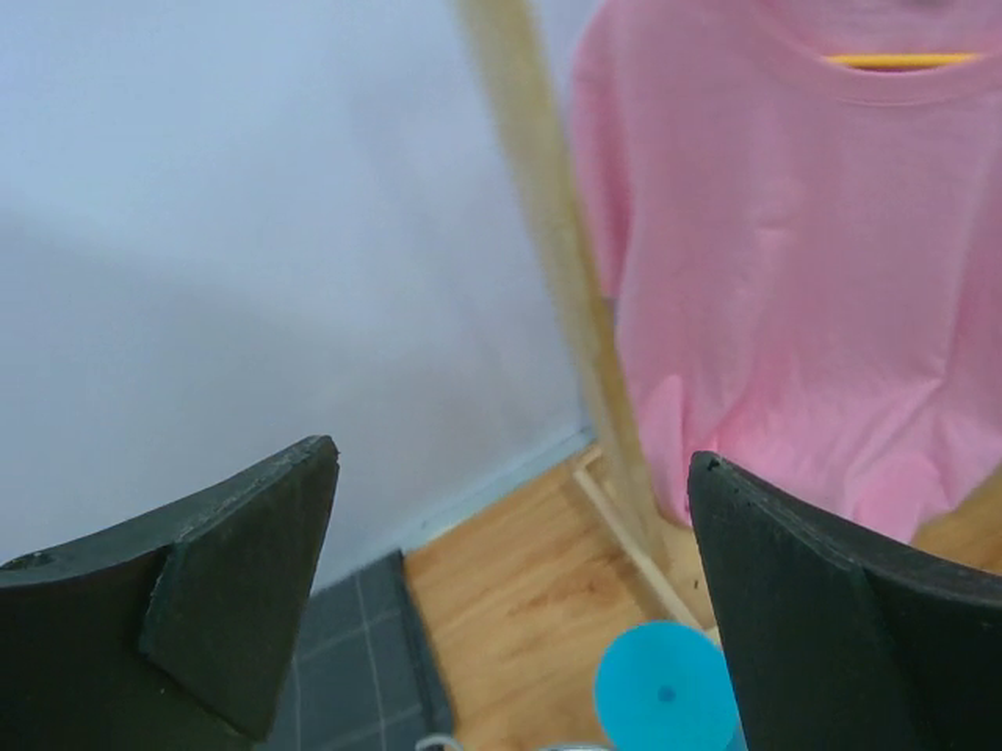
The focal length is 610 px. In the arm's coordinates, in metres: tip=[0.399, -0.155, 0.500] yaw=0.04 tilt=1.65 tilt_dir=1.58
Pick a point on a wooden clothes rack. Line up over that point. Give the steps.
Wooden clothes rack: at (614, 477)
Where the gripper would land: (654, 736)
Error right in the image ≈ -0.014 m
Error up in the image ≈ 0.217 m
Image right, in the arm's axes = (cos(yaw), sin(yaw)) = (cos(0.04), sin(0.04)) = (0.999, 0.040)
Image up, in the arm's axes = (-sin(yaw), cos(yaw)) = (-0.040, 0.999)
Move = error right * image right + error up * image up = -0.014 * (0.999, 0.040) + 0.217 * (-0.040, 0.999) = (-0.023, 0.216) m
New position = tip + move = (0.399, -0.155) + (-0.023, 0.216) = (0.376, 0.061) m
Distance to move = sqrt((-0.023)^2 + 0.216^2) = 0.217 m
Lined up before the move (within 0.02 m)? 0.217 >= 0.02, so no
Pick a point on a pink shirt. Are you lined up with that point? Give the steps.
Pink shirt: at (794, 210)
Where the gripper would land: (654, 736)
Error right in the image ≈ 0.159 m
Error up in the image ≈ 0.314 m
Image right, in the arm's axes = (cos(yaw), sin(yaw)) = (cos(0.04), sin(0.04)) = (0.999, 0.040)
Image up, in the arm's axes = (-sin(yaw), cos(yaw)) = (-0.040, 0.999)
Move = error right * image right + error up * image up = 0.159 * (0.999, 0.040) + 0.314 * (-0.040, 0.999) = (0.146, 0.320) m
New position = tip + move = (0.399, -0.155) + (0.146, 0.320) = (0.545, 0.165) m
Distance to move = sqrt(0.146^2 + 0.320^2) = 0.352 m
Lined up (within 0.02 m)? 0.352 >= 0.02, so no
